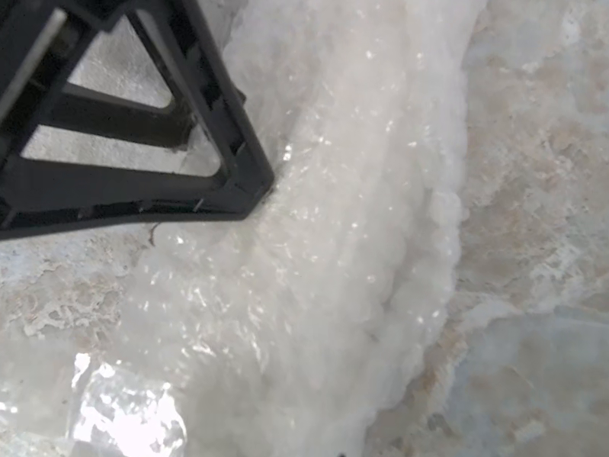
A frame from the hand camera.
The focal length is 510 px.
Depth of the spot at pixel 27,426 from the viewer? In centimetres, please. Relative to the camera, the spot at pixel 27,426 sits at a depth of 18.5 centimetres.
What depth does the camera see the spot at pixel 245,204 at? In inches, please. Looking through the camera, the spot at pixel 245,204 is about 5.2 inches away.
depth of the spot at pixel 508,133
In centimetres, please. From where the picture was taken, the spot at pixel 508,133 is about 20.8 centimetres away.
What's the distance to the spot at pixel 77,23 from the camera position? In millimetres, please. The spot at pixel 77,23 appears at a camera distance of 81 millimetres.
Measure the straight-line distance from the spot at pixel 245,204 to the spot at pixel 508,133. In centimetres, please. From the spot at pixel 245,204 to the spot at pixel 508,133 it is 12.4 centimetres.
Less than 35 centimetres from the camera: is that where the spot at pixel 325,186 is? Yes
